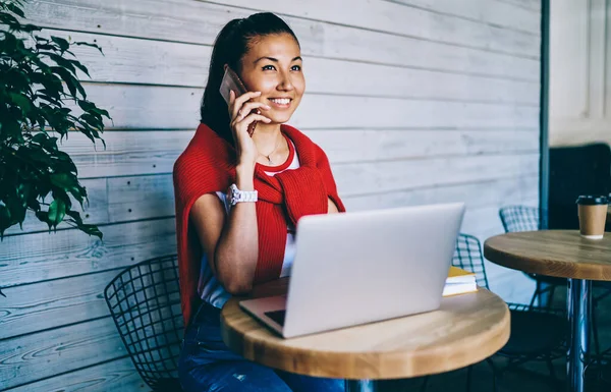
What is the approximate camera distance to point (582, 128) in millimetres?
3867

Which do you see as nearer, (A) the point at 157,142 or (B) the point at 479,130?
(A) the point at 157,142

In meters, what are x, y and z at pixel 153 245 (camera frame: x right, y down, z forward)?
(-0.57, 0.19, 2.06)

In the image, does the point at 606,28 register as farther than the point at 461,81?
Yes

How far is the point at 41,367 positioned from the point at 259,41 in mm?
1269

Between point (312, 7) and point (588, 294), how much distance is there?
5.37 ft

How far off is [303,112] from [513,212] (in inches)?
74.8

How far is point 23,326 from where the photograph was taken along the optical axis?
5.82ft

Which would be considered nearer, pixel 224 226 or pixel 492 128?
pixel 224 226

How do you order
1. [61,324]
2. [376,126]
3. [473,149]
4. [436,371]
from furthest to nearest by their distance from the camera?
[473,149]
[376,126]
[61,324]
[436,371]

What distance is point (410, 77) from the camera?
9.78ft

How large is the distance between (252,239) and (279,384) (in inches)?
14.2

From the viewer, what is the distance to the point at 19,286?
1.76 meters

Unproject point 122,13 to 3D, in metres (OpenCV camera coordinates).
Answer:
(-0.64, -0.64, 1.92)

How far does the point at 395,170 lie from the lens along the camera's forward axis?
293cm

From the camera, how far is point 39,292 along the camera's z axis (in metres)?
1.80

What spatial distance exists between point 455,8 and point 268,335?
2738 millimetres

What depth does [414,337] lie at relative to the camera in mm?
1027

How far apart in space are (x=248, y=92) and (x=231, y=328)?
75 cm

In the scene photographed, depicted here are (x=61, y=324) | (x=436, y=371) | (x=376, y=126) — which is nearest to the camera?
(x=436, y=371)

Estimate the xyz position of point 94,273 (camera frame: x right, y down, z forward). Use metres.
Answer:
(-0.73, 0.27, 1.91)

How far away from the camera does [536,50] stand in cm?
392

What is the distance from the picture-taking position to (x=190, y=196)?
1.47 m
